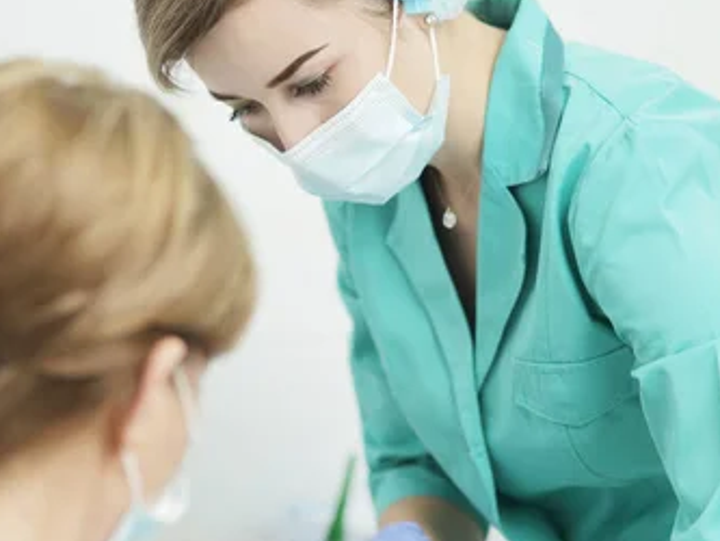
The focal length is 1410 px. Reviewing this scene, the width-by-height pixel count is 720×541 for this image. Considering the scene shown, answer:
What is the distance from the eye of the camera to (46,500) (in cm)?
89

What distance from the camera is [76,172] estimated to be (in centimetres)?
85

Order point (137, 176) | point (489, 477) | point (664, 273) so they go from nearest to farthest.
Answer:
1. point (137, 176)
2. point (664, 273)
3. point (489, 477)

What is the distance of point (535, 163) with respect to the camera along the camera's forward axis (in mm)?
1361

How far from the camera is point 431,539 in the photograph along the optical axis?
1.57 metres

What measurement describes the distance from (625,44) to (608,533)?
34.5 inches

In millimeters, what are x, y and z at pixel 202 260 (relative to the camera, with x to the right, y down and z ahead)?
(-100, -6, 895)

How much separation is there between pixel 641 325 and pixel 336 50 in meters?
0.37

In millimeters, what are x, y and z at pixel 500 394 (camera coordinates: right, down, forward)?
(144, 128, 1447)

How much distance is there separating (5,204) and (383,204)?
2.45ft

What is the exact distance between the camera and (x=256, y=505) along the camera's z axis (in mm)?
2102

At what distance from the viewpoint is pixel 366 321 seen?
5.38ft

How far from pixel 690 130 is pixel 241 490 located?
1.03 metres

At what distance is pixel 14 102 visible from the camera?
2.87 feet

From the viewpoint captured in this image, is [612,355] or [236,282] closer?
[236,282]

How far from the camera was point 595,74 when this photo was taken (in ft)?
4.54

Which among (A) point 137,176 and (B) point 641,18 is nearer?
(A) point 137,176

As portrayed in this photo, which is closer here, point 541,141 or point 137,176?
point 137,176

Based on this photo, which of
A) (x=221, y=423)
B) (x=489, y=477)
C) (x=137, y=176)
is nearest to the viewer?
(x=137, y=176)

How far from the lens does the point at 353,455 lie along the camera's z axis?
210 cm

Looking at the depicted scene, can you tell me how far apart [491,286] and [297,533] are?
791mm

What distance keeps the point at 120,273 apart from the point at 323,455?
1.29 metres

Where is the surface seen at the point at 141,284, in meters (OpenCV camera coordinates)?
(-0.13, 0.01, 0.86)
